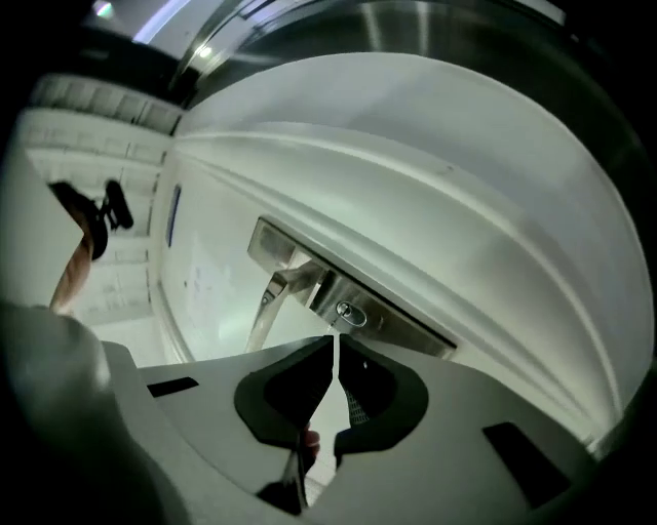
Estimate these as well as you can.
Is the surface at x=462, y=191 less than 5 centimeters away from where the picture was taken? no
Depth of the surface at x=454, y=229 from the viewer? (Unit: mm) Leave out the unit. 97
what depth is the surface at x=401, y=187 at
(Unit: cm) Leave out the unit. 10.8
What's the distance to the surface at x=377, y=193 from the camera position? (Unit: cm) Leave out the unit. 12.0
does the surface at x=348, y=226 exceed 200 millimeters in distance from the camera no
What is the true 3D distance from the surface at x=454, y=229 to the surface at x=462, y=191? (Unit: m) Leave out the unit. 0.029
